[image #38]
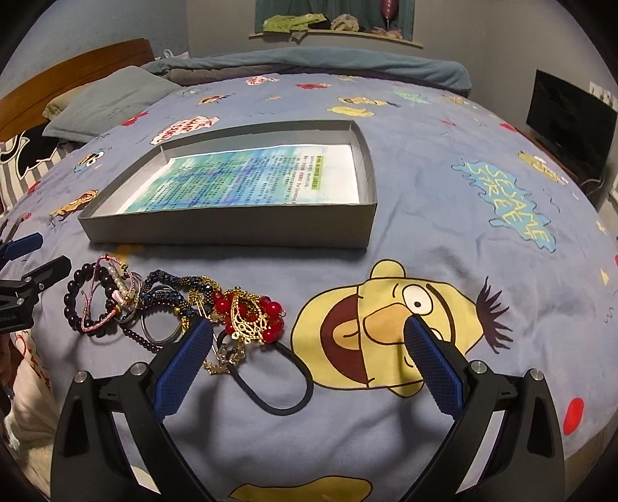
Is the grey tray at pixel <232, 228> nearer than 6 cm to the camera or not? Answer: No.
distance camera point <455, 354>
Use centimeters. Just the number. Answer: 7.1
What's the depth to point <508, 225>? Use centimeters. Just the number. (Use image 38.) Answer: 18.3
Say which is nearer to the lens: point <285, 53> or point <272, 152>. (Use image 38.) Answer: point <272, 152>
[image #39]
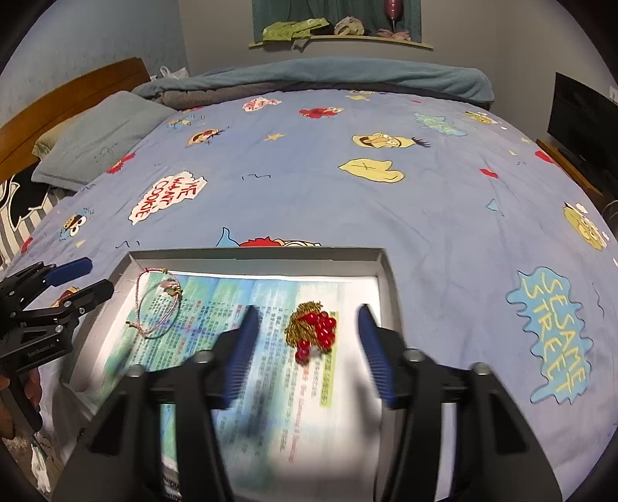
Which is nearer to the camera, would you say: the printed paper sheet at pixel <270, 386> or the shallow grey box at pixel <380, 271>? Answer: printed paper sheet
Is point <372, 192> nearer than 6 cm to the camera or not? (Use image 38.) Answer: No.
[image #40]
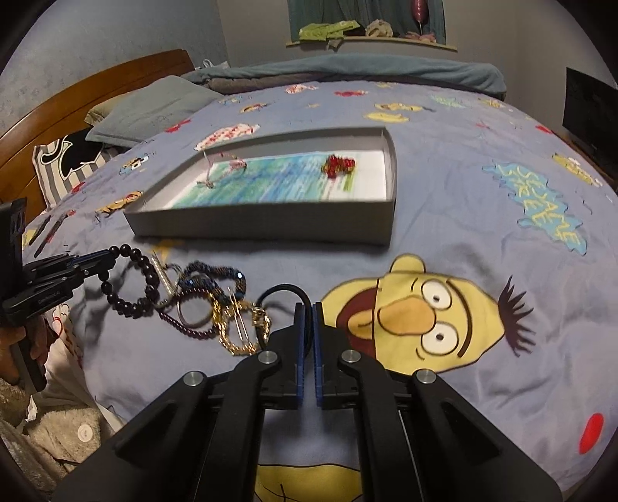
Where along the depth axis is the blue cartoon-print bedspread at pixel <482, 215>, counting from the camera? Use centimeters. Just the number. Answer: 17.4
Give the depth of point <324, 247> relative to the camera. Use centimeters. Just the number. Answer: 17.1
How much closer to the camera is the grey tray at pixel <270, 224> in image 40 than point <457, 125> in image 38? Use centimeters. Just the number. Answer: 23.2
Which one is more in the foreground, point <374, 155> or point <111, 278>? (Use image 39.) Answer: point <111, 278>
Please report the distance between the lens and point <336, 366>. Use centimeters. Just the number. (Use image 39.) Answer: 15.4
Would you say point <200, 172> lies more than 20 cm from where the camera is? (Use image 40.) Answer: Yes.
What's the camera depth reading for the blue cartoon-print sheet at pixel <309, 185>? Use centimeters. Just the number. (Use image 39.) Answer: 32.5
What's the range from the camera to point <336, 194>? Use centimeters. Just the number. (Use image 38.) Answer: 20.2
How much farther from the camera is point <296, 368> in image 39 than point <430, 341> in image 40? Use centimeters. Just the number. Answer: 4.1
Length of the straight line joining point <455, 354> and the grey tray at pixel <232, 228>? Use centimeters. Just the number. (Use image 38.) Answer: 14.4
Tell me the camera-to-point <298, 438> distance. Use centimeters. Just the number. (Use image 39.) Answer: 12.1
